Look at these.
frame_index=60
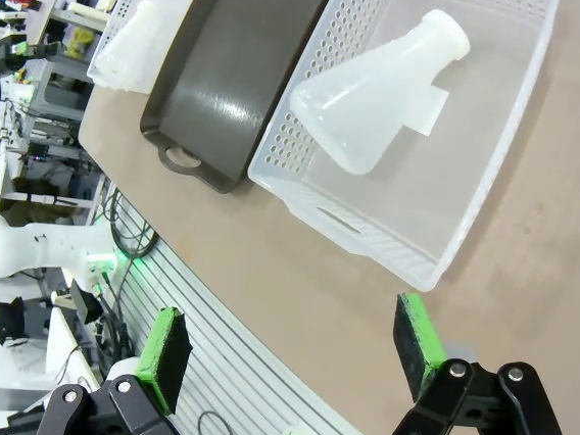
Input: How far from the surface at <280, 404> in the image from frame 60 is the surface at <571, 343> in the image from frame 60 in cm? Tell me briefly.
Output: Approximately 48.9 cm.
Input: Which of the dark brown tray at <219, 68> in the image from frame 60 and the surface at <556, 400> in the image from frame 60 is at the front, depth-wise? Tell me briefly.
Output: The nearer one is the surface at <556, 400> in the image from frame 60.
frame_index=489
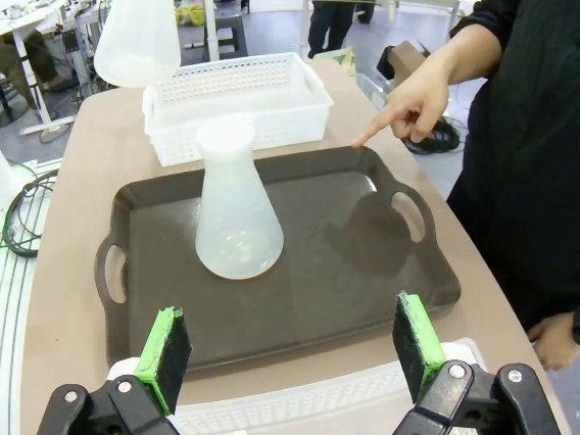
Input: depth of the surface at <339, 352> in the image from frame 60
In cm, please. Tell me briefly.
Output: Its depth is about 38.2 cm.
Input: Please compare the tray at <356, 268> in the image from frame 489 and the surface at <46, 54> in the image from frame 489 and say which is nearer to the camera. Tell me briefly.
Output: Looks like the tray at <356, 268> in the image from frame 489.
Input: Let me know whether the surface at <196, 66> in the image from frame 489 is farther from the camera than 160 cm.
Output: no
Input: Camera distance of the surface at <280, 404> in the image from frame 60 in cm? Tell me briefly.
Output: Looks like 59.2 cm.
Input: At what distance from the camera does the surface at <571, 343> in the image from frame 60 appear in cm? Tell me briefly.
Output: Estimated at 24.2 cm.
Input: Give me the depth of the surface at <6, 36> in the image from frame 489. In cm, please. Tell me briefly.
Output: Looks like 184.1 cm.
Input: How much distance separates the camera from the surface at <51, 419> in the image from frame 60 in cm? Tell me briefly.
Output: Estimated at 7.8 cm.
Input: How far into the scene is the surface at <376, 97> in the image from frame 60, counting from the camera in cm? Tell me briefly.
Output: Around 30.6 cm.
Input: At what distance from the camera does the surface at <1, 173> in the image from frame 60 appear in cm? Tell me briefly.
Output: Approximately 193.3 cm.
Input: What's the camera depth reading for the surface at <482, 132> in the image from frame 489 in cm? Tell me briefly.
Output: That's 49.0 cm.
